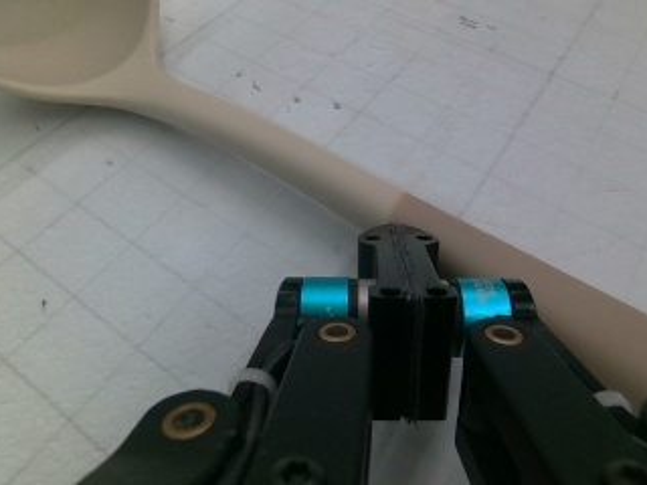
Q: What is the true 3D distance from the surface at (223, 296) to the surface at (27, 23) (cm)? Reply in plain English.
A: 11.0 centimetres or so.
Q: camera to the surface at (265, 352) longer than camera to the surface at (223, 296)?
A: no
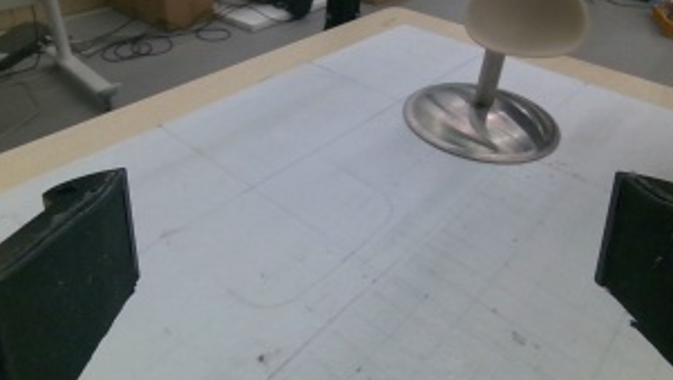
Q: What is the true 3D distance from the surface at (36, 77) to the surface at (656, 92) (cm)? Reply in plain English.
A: 197.6 centimetres or so.
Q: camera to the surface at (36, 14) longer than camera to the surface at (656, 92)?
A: yes
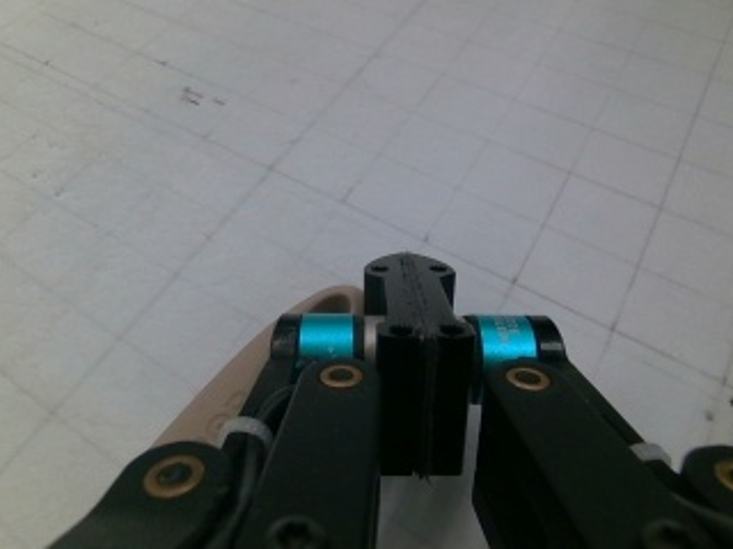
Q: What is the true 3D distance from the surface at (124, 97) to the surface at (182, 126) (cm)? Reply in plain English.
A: 2.5 centimetres or so.
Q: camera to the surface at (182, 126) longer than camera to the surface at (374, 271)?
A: yes
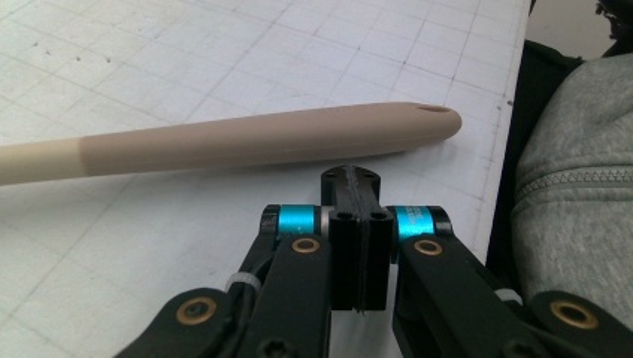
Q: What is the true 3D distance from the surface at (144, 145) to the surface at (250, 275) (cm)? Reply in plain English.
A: 6.7 centimetres or so.
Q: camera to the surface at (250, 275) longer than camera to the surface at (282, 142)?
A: no
